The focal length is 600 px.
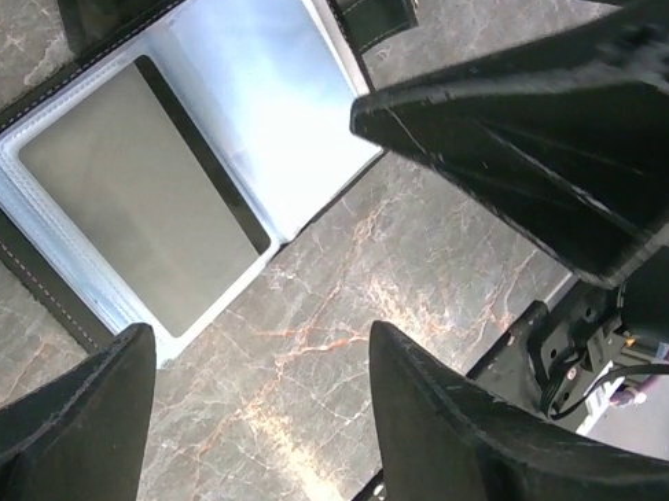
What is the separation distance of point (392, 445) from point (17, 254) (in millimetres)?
135

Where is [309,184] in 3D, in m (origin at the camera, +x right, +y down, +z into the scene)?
(-0.011, -0.026, 0.238)

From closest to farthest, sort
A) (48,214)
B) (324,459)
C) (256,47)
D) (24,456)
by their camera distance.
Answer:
(24,456) < (48,214) < (256,47) < (324,459)

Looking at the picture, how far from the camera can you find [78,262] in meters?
0.19

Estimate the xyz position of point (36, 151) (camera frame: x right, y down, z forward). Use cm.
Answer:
(-9.2, -3.1, 17.5)

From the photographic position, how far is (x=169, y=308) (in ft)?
0.69

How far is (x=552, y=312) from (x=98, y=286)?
0.946 ft

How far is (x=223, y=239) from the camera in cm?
21.9

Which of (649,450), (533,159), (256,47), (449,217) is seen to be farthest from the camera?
(649,450)

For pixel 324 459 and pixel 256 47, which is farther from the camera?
pixel 324 459

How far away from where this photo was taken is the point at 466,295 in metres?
0.33

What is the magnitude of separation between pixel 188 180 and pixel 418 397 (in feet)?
0.44

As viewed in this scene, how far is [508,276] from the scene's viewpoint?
1.162 feet

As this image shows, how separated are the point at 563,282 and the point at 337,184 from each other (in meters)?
0.21

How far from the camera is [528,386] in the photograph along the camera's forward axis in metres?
0.39

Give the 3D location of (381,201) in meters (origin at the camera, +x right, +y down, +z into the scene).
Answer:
(0.021, -0.023, 0.281)

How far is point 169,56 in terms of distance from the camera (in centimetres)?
19.5

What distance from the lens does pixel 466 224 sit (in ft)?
1.06

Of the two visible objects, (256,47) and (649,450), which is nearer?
(256,47)

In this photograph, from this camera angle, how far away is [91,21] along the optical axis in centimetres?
18.6

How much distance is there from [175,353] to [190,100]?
0.09 m

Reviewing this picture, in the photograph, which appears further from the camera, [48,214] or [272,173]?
[272,173]

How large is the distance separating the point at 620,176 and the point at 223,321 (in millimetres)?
154
